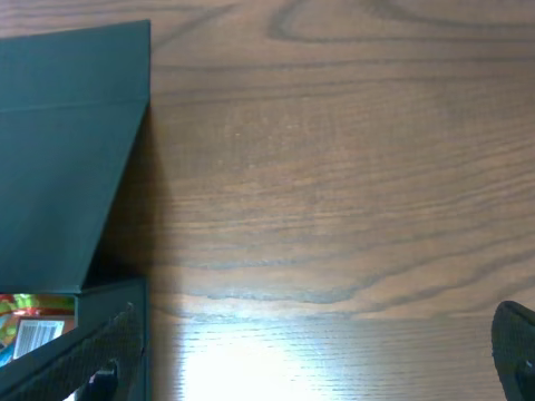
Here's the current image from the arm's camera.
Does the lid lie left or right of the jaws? Left
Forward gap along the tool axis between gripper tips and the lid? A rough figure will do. Approx. 26 cm
